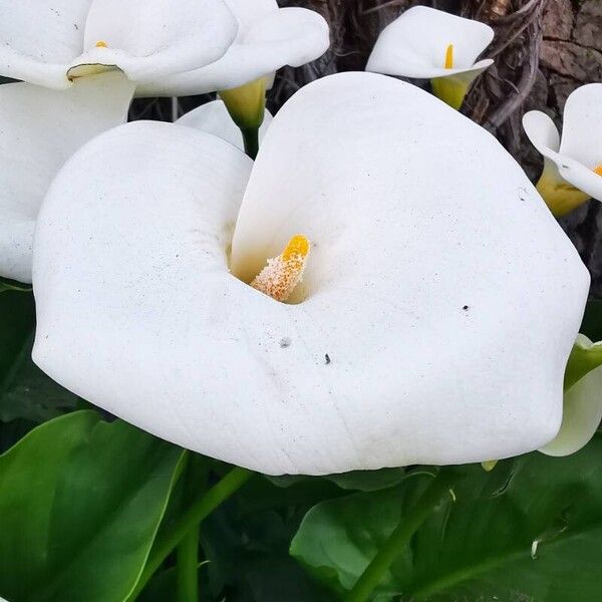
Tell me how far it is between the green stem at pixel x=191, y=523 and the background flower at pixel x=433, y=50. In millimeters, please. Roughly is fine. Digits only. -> 249
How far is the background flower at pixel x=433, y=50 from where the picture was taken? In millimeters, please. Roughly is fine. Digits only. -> 587
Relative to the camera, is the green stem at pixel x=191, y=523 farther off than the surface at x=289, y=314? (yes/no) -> Yes.
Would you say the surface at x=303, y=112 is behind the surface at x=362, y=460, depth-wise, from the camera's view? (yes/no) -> Yes.
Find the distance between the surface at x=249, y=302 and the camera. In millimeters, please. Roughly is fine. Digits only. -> 401
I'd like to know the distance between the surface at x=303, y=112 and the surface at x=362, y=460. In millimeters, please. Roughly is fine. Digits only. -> 133
